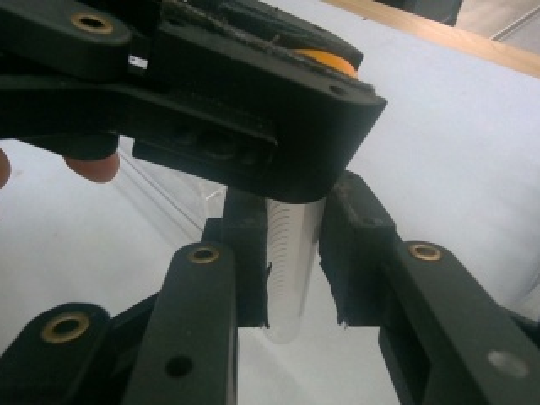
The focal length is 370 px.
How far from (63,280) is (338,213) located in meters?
0.178

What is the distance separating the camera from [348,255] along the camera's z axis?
0.078 meters

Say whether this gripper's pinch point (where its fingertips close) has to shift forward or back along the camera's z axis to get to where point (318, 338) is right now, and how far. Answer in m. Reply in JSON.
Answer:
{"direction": "forward", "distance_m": 0.067}

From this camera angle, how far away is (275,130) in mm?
78

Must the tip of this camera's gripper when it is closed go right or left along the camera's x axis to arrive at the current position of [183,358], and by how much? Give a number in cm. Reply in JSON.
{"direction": "left", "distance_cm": 2.0}

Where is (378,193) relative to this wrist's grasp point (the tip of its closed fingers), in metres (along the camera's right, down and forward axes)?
(0.064, -0.013, 0.131)

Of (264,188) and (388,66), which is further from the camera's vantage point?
(388,66)

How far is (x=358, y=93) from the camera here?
78 millimetres

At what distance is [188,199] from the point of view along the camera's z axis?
0.785 feet

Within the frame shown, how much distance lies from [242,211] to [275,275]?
0.026 metres

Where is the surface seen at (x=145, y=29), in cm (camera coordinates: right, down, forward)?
(-2.9, -4.0, 8.5)

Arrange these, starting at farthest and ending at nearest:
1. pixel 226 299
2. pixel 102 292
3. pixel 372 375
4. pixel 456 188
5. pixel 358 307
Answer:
pixel 456 188 → pixel 102 292 → pixel 372 375 → pixel 358 307 → pixel 226 299

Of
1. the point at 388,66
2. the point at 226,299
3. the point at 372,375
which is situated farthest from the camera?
the point at 388,66

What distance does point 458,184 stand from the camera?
0.250m

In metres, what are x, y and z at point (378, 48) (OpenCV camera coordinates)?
(0.112, -0.160, 0.379)

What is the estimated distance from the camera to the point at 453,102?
31.5 cm

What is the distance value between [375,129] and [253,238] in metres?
0.237

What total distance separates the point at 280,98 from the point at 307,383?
0.455 ft

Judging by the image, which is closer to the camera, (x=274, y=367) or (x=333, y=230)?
(x=333, y=230)

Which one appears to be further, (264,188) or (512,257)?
(512,257)

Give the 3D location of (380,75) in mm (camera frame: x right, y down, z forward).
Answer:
(103, -119, 344)

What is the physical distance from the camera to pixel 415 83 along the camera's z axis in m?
0.334

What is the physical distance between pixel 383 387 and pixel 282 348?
48 millimetres

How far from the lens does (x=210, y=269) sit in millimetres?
69

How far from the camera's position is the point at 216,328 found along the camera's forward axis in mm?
55

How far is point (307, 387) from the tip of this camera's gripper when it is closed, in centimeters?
9.4

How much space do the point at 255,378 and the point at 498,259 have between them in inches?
5.98
